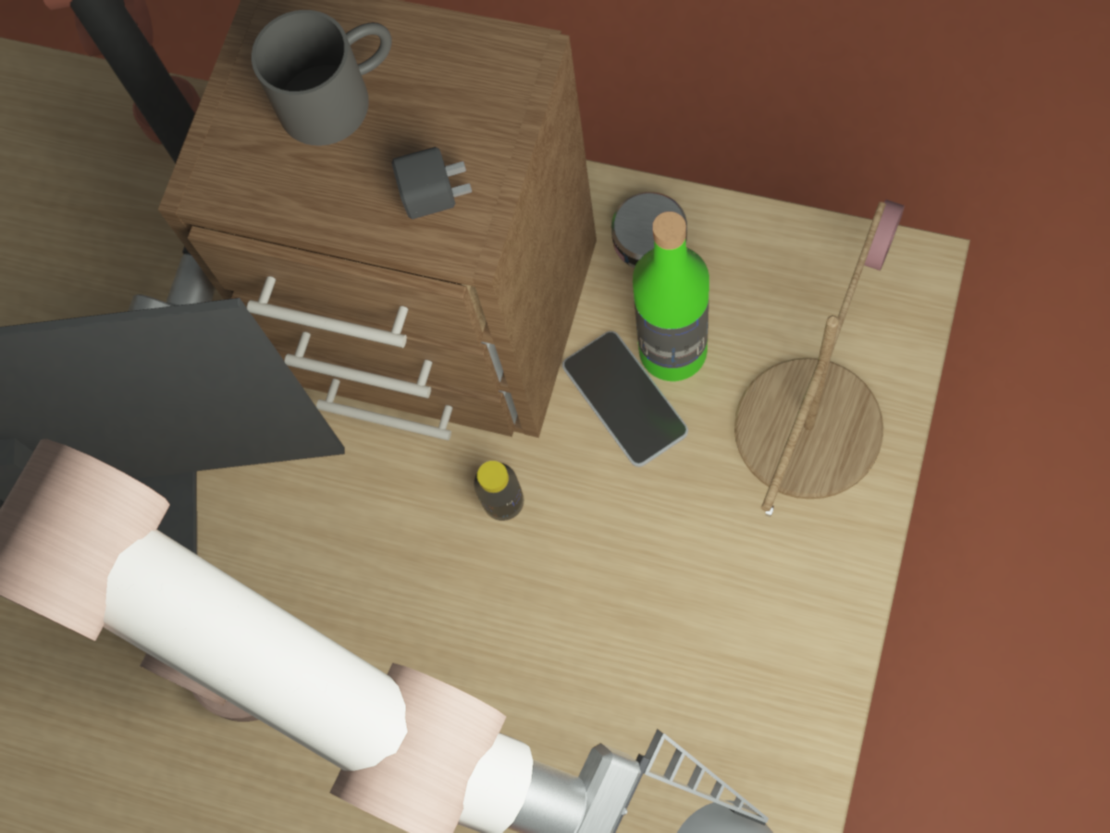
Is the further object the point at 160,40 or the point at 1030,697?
the point at 160,40

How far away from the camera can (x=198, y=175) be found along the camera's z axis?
1293 millimetres

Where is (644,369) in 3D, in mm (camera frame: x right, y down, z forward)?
(98, -51, 1625)

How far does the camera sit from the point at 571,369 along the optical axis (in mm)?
1631

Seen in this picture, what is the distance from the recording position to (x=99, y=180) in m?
1.773

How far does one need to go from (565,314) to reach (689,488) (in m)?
0.230

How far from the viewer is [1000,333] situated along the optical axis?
2.486 meters

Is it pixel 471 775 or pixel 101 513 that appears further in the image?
pixel 471 775

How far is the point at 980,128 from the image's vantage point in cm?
261.5

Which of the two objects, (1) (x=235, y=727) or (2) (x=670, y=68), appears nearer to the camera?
(1) (x=235, y=727)

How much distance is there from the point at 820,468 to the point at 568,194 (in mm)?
395

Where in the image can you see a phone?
(624, 399)

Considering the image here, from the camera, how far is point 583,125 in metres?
2.686

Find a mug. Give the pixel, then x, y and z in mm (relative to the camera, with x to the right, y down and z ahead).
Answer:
(308, 64), at (-218, -311, 1309)

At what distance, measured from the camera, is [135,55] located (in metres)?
1.509

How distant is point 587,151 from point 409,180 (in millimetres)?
1480

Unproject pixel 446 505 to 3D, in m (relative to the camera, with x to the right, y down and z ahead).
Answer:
(-0.117, 0.096, 1.601)

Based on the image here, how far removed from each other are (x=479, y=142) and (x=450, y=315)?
151mm

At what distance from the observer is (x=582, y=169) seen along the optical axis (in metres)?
1.508
